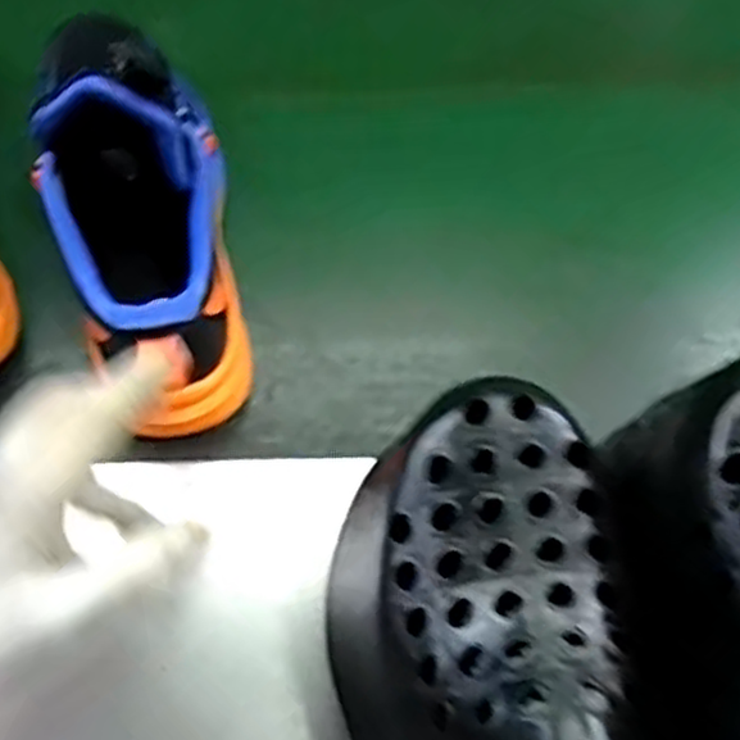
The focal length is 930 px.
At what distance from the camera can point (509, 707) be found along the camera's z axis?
0.279 metres

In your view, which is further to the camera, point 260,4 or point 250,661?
point 260,4

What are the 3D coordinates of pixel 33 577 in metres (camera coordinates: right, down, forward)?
(-0.108, 0.067, 0.285)

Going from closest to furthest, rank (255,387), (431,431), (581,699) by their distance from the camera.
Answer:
(581,699)
(431,431)
(255,387)

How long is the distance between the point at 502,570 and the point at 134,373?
5.90 inches

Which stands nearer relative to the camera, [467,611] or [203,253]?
[467,611]

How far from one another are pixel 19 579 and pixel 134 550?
3.8cm

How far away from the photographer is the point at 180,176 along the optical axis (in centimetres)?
43.1

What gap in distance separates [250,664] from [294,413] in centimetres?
13.6

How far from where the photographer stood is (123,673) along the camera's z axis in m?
0.424

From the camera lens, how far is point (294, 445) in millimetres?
491

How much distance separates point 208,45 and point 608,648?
0.739m

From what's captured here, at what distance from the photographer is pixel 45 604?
0.927 ft

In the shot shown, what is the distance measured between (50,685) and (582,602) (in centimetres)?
26.1

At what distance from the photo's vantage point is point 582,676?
0.909 feet

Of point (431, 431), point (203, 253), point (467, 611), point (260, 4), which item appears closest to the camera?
point (467, 611)

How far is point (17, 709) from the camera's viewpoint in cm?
40.5

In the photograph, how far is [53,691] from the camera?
1.362ft

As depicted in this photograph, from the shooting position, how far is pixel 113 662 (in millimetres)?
426

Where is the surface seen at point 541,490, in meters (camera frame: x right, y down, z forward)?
(0.055, 0.040, 0.311)

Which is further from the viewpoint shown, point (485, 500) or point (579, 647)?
point (485, 500)

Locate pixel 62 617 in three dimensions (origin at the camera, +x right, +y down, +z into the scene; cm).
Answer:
(-9.9, 8.0, 28.4)
